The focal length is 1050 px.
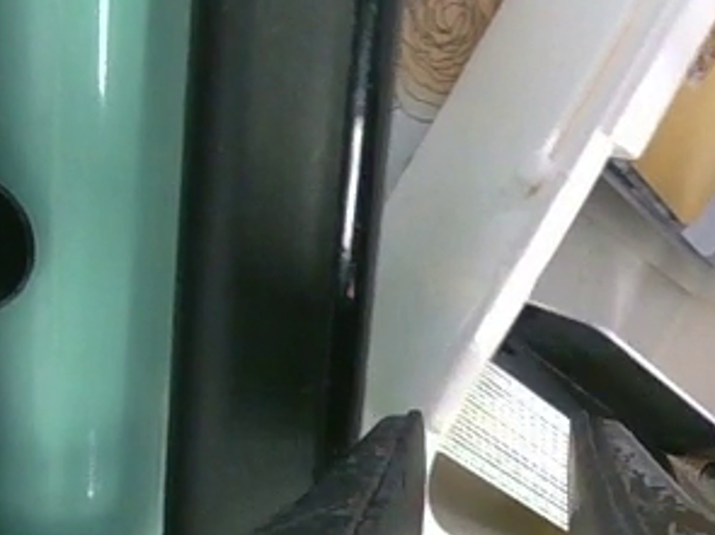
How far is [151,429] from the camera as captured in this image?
0.504 ft

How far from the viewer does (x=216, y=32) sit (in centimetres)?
13.7

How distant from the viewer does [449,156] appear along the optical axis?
191mm

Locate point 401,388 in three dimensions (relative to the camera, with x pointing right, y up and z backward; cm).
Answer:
(0.7, -1.9, -16.3)

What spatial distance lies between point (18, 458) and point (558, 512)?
0.086 metres

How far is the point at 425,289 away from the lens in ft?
0.565

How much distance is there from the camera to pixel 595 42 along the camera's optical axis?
16.6 centimetres

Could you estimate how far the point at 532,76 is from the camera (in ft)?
0.587

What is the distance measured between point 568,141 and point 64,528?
0.096 m

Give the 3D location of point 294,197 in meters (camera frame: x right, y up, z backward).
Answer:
(-0.008, 0.009, -0.143)

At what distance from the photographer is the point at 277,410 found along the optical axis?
14.9cm

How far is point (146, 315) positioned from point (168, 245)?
0.42 inches

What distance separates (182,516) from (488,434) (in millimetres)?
48

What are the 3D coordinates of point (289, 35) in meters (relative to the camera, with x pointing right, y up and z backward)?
(-0.008, 0.030, -0.138)

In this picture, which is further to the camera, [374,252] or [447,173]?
[447,173]

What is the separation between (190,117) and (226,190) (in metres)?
0.010

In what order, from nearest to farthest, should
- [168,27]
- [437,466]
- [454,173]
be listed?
[168,27] < [437,466] < [454,173]

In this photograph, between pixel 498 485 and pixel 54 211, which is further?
pixel 498 485

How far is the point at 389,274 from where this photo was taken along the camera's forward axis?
0.612 feet

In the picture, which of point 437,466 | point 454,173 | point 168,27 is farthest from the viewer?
point 454,173

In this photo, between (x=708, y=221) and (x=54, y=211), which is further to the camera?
(x=708, y=221)

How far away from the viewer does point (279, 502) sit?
0.152 metres

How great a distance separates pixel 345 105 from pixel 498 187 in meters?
0.037
